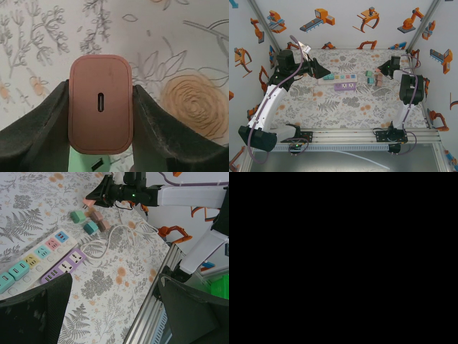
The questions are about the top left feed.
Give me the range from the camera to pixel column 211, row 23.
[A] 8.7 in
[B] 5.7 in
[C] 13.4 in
B
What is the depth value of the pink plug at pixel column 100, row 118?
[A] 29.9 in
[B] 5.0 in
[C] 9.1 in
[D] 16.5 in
B
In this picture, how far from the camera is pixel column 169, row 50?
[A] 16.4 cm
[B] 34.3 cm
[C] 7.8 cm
A
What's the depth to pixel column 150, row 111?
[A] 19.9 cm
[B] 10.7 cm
B
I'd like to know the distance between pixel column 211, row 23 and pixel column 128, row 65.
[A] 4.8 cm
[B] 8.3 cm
A
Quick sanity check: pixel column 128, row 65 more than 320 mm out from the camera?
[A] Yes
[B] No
B
